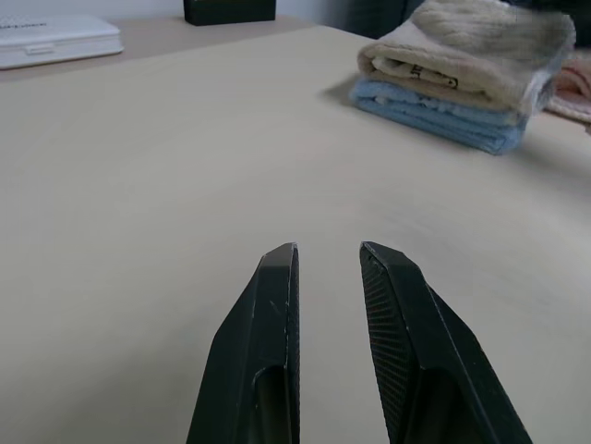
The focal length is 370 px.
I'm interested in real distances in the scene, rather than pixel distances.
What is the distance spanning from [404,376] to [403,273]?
2.1 centimetres

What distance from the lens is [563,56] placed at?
0.995 ft

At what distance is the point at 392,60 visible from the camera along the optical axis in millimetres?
347

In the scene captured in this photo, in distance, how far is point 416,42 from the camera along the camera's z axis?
33.8cm

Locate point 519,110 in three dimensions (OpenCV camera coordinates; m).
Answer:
(0.183, -0.092, 0.295)

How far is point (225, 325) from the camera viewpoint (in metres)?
0.067

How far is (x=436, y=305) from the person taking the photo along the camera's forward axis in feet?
0.224

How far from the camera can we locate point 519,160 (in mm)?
320

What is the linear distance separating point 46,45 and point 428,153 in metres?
0.411

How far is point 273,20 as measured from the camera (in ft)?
2.339

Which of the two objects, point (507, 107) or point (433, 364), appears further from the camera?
point (507, 107)

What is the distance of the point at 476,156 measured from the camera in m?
0.318

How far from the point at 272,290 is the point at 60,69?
1.457 feet

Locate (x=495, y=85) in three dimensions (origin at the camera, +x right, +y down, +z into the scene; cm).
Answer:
(16.3, -11.2, 29.5)

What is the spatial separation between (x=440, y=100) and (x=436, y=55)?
0.041 m

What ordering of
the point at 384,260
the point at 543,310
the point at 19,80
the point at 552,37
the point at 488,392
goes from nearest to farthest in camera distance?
the point at 488,392 → the point at 384,260 → the point at 543,310 → the point at 552,37 → the point at 19,80

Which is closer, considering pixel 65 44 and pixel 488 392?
pixel 488 392
